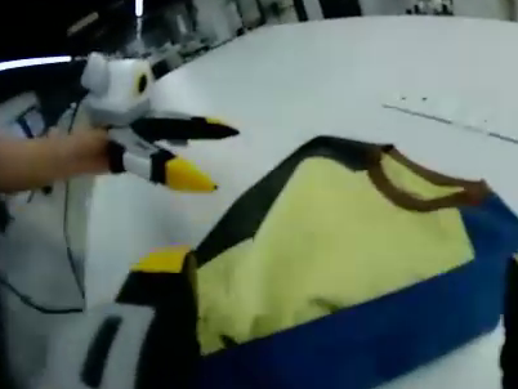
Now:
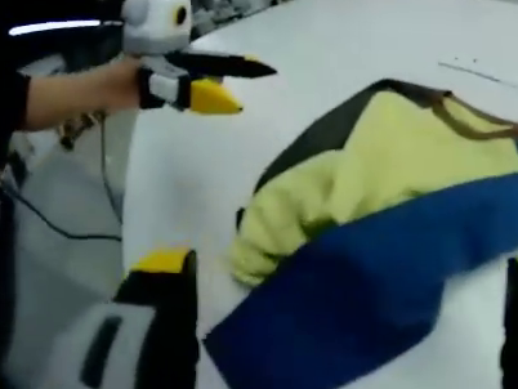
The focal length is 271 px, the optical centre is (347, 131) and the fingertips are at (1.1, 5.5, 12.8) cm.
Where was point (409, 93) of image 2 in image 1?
[343, 152]
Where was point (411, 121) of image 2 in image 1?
[342, 190]
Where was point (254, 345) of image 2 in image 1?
out of view
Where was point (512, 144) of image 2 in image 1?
[459, 217]
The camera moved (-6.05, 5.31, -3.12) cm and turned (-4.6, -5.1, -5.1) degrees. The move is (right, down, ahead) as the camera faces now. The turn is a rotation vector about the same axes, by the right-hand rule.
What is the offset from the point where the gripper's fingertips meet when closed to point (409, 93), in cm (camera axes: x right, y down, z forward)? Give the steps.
In image 1: (343, 152)
Lens distortion: small
With the camera's turn undone = (343, 152) rotated by (4.6, 5.1, 5.1) degrees = (366, 131)
Parallax in x = 366 - 409 = -43 px
Pixels from centre = 366 - 347 = 19 px
Depth = (focal length * move right - pixels from centre * move ahead) / parallax = (271 * (-6.05) - 19 * (-3.12)) / (-43) = (-1639.55 - (-59.28)) / (-43) = -1580.27 / (-43) = 36.8 cm
Right of the camera ≈ 8.6 cm
Down from the camera ≈ -5.4 cm
From the fingertips = (right, down, depth) - fingertips = (8.6, -5.4, 36.8) - (1.1, 5.5, 12.8) = (7.5, -10.9, 24.0) cm
If I closed now, would that point be between the fingertips? no
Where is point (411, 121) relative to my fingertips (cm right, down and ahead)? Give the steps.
In image 1: (342, 190)
Lens distortion: small
With the camera's turn undone = (342, 190) rotated by (4.6, 5.1, 5.1) degrees = (362, 168)
Parallax in x = 362 - 411 = -49 px
Pixels from centre = 362 - 347 = 15 px
Depth = (focal length * move right - pixels from centre * move ahead) / parallax = (271 * (-6.05) - 15 * (-3.12)) / (-49) = (-1639.55 - (-46.8)) / (-49) = -1592.75 / (-49) = 32.5 cm
Right of the camera ≈ 7.9 cm
Down from the camera ≈ -1.2 cm
From the fingertips = (right, down, depth) - fingertips = (7.9, -1.2, 32.5) - (1.1, 5.5, 12.8) = (6.8, -6.7, 19.7) cm
If I closed now, would that point be between the fingertips? no
